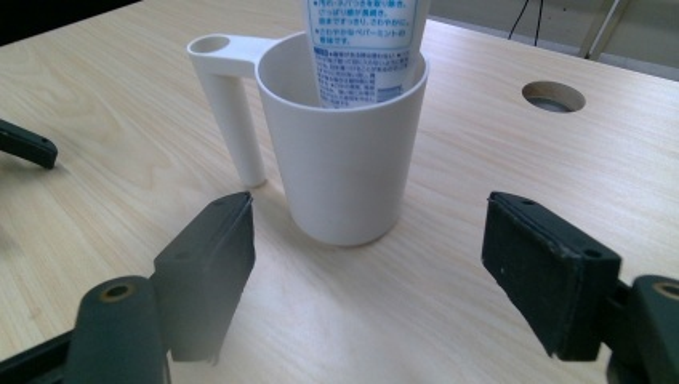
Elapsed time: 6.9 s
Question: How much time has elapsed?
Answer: The elapsed time is 6.9 s.

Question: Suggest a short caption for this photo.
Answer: Gripper facing a cup on a table

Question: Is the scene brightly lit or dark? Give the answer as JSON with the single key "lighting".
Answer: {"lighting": "bright"}

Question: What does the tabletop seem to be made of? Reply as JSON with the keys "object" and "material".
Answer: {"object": "tabletop", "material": "wood or wood-look laminate"}

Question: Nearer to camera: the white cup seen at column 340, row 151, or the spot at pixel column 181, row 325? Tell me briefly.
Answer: Looks like the spot at pixel column 181, row 325.

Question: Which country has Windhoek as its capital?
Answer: Windhoek is the capital of Namibia.

